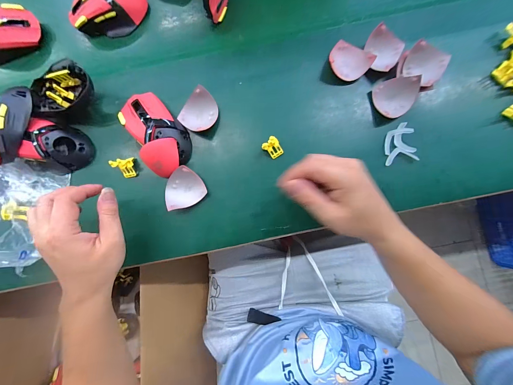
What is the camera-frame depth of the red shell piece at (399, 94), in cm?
32.7
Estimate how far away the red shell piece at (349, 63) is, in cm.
33.7
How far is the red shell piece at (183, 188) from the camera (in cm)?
33.2
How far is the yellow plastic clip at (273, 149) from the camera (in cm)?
33.1
